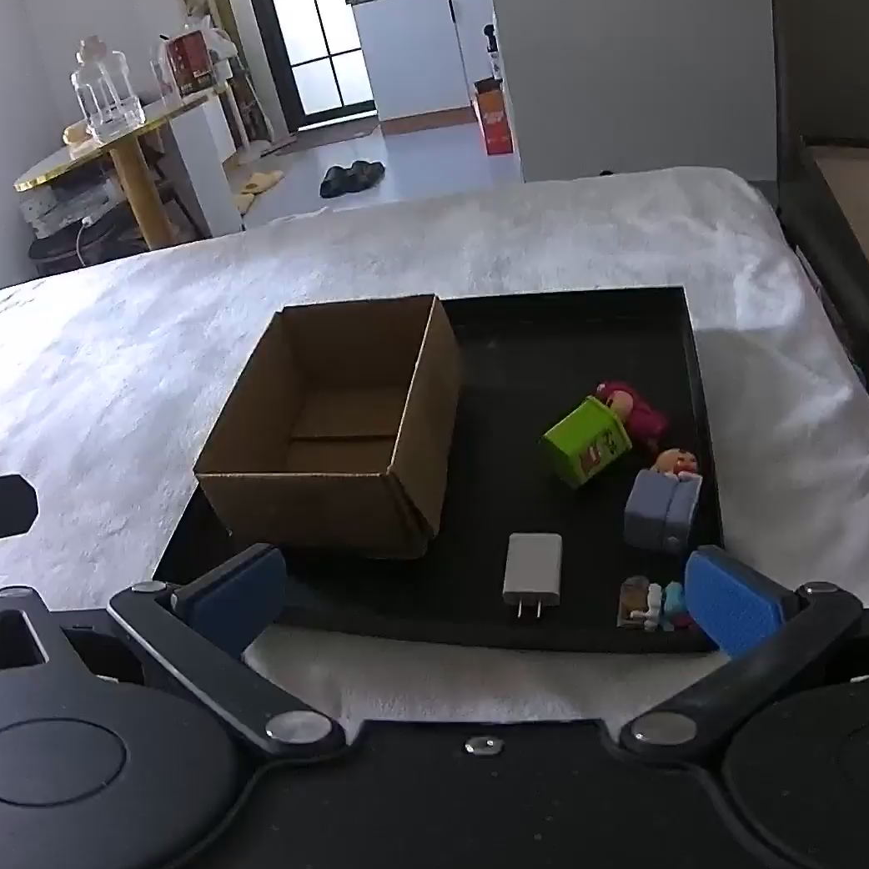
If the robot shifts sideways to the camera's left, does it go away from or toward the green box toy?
away from
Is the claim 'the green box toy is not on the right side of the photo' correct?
no
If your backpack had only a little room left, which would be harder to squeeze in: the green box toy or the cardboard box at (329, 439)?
the cardboard box
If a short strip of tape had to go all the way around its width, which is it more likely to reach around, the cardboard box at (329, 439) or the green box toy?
the green box toy
